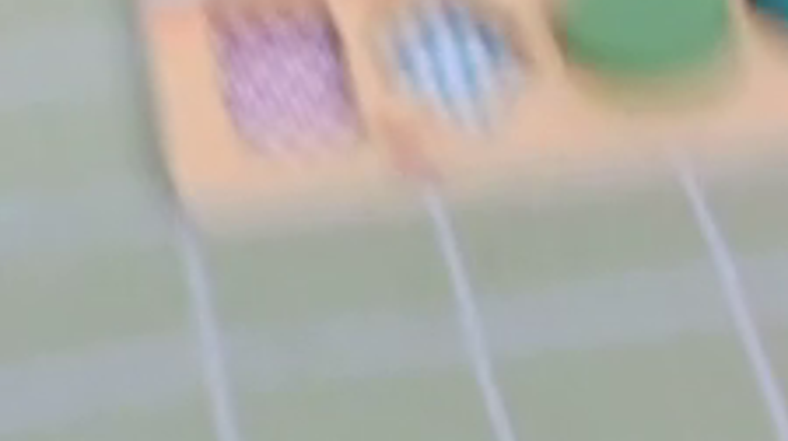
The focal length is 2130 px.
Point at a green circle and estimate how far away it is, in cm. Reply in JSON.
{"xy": [653, 15], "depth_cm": 40.8}
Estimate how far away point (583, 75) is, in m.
0.406
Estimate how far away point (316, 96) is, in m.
0.408
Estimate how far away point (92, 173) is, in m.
0.404
